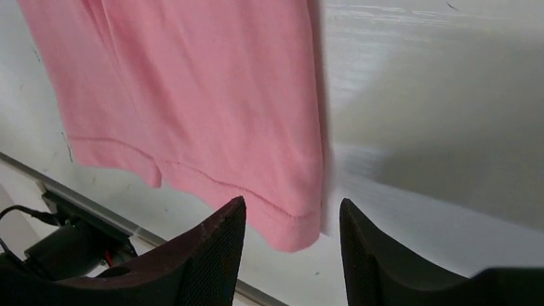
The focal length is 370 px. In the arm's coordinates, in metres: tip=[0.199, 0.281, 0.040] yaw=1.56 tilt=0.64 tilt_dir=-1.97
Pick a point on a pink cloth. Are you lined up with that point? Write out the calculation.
Pink cloth: at (174, 41)
Spot straight below the gripper: (326, 172)
Error right in the picture ≈ -0.090 m
Error up in the picture ≈ 0.044 m
Picture right, in the arm's axes = (cos(yaw), sin(yaw)) = (cos(1.56), sin(1.56)) = (0.011, 1.000)
Picture up, in the arm's axes = (-sin(yaw), cos(yaw)) = (-1.000, 0.011)
Move = error right × picture right + error up × picture up = -0.090 × (0.011, 1.000) + 0.044 × (-1.000, 0.011) = (-0.045, -0.090) m
Target = tip + move = (0.199, 0.281) + (-0.045, -0.090) = (0.154, 0.191) m
Distance to move = √((-0.045)² + (-0.090)²) = 0.101 m
Lined up (within 0.02 m)? 0.101 ≥ 0.02, so no
